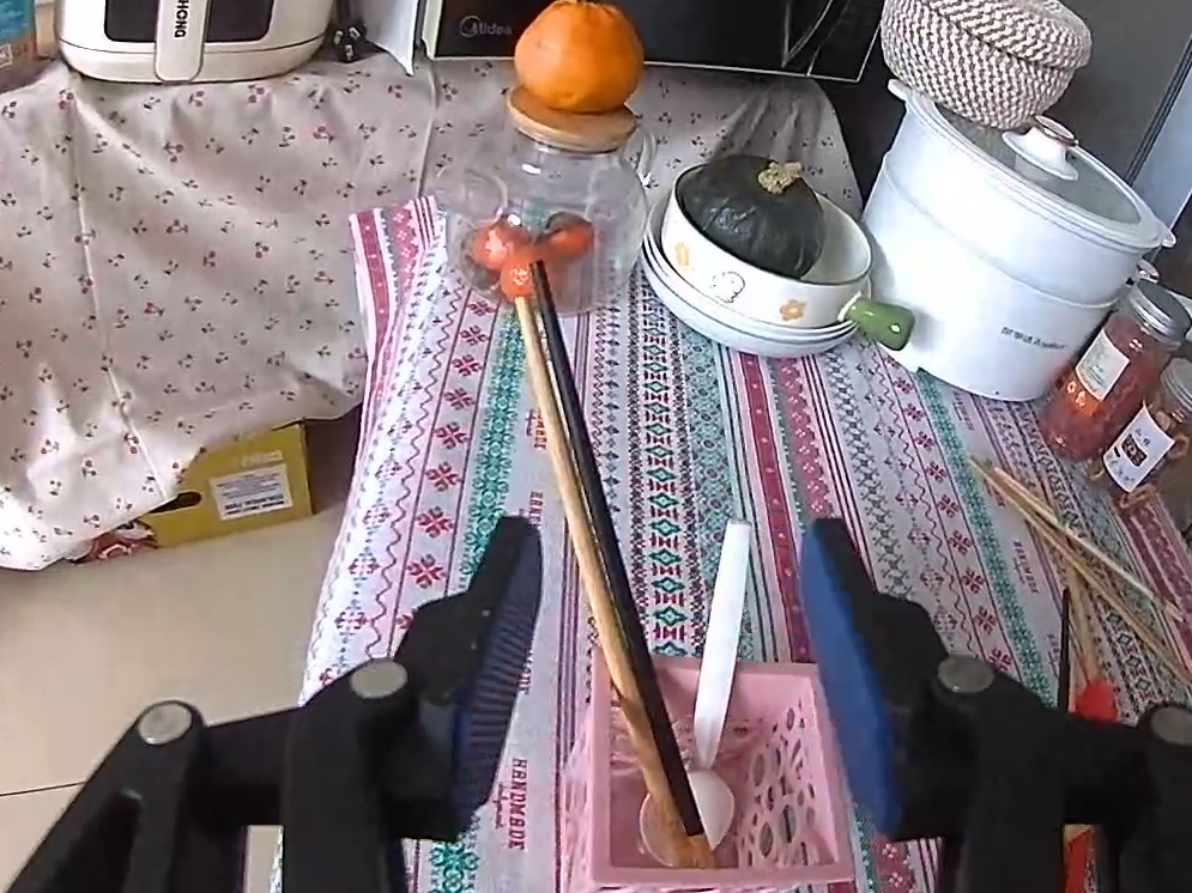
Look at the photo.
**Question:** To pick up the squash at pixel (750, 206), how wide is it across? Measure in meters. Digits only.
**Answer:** 0.104

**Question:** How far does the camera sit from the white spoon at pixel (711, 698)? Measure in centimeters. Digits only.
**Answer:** 21.4

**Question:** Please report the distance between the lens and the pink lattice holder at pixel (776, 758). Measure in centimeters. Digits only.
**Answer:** 22.7

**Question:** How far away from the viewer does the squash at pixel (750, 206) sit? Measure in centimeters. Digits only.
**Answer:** 46.9

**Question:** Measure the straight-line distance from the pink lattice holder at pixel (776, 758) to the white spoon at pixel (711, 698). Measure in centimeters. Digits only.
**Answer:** 4.2

